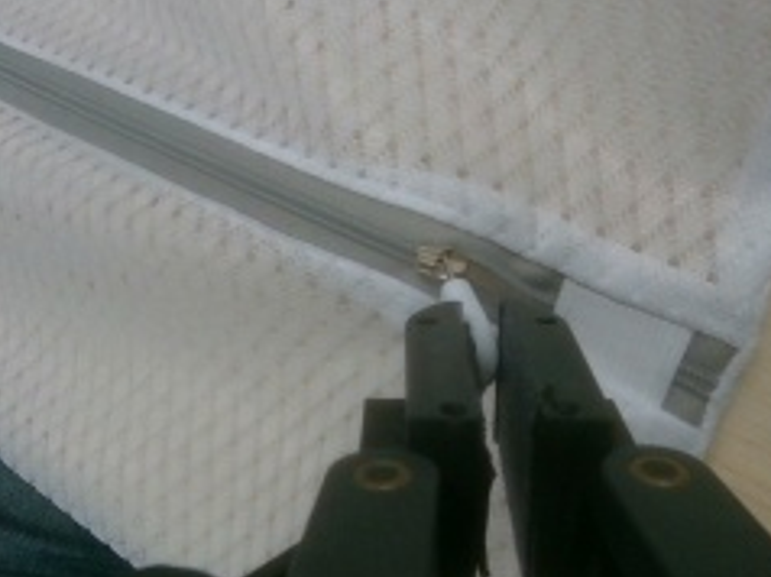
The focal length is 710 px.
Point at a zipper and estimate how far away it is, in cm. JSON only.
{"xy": [377, 235], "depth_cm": 16.4}
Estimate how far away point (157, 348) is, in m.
0.18
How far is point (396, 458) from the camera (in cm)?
7.3
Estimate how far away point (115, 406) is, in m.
0.18
